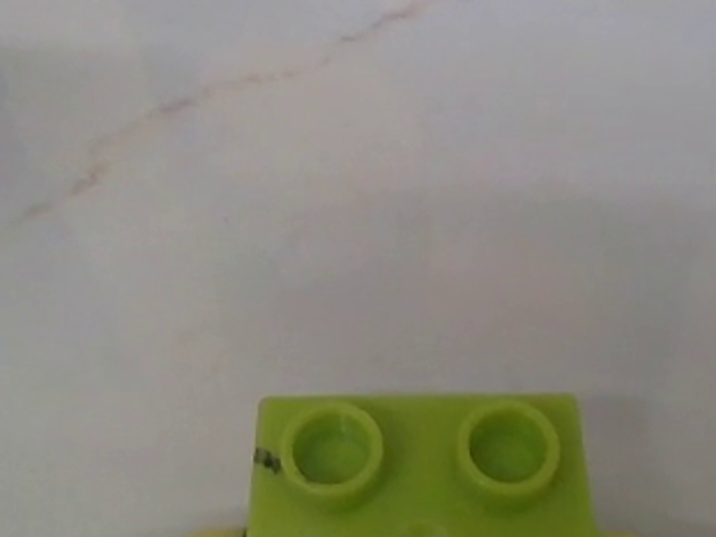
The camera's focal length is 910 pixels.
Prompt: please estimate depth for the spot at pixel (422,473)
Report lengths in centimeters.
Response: That's 8.1 centimeters.

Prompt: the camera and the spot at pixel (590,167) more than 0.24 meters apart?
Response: No.

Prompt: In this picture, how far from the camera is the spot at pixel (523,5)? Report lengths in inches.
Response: Looks like 6.2 inches.

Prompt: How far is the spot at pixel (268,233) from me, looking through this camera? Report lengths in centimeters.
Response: It's 12.8 centimeters away.

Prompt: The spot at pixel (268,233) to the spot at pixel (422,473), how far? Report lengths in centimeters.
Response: I get 5.5 centimeters.

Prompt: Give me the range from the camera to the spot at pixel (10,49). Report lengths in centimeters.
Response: 16.1 centimeters or so.

